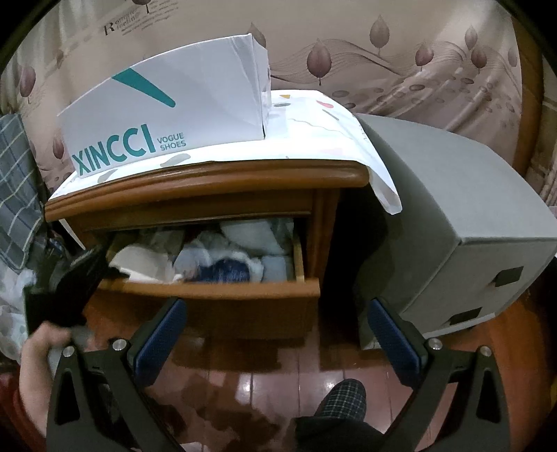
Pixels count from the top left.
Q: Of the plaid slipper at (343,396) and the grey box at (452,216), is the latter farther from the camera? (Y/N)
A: N
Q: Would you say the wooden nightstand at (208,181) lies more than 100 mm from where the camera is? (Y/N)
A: Y
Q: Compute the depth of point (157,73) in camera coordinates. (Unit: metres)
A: 0.137 m
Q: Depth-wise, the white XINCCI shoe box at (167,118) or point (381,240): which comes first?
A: the white XINCCI shoe box at (167,118)
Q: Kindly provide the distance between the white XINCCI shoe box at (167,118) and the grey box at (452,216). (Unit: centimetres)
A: 31.0 cm
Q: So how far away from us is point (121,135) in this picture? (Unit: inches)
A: 7.2 in
